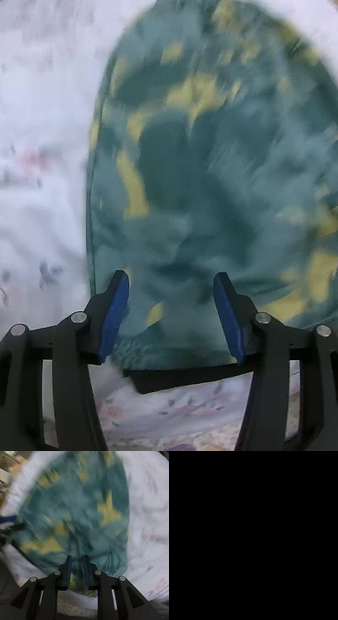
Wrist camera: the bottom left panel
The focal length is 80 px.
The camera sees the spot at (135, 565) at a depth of 13.1 cm.
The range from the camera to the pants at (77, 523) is 14.6 cm.
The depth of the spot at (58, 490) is 15.5 cm.
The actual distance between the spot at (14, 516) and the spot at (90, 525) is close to 20.1 cm.
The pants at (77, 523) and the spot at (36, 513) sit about 10.2 cm from each other.
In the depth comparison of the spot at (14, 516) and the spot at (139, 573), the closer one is the spot at (139, 573).
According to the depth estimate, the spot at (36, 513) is 15.7 cm from the camera.
